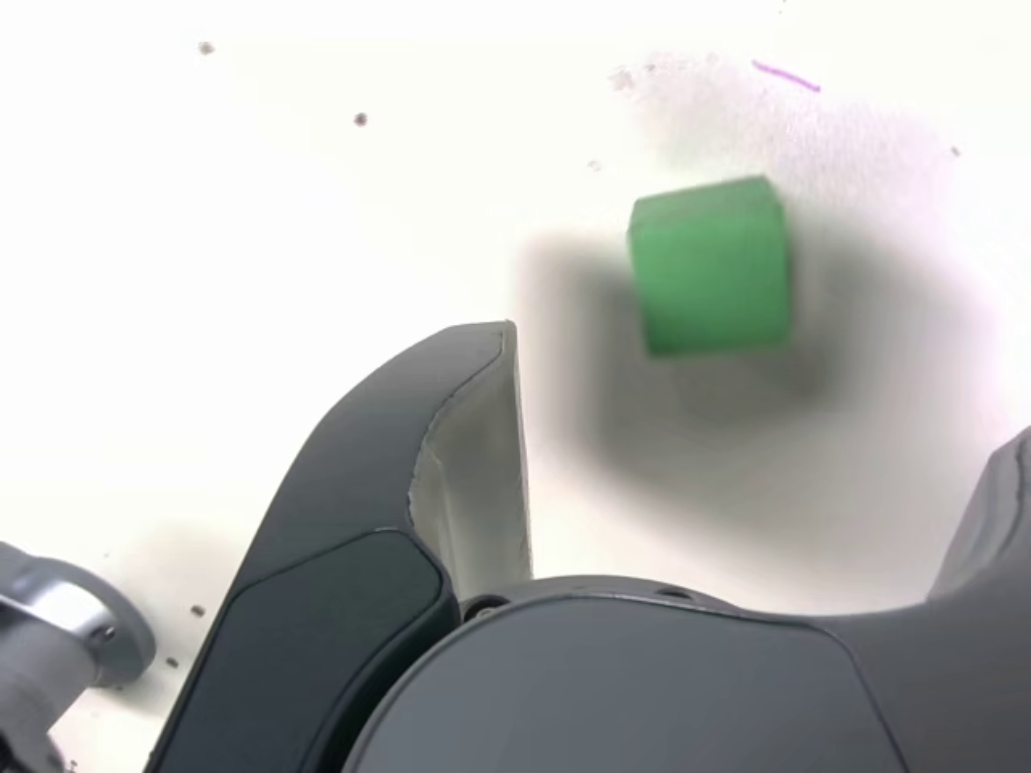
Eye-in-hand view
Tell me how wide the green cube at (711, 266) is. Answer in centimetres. Probably around 4.0 cm.
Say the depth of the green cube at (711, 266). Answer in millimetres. I'd estimate 169 mm.
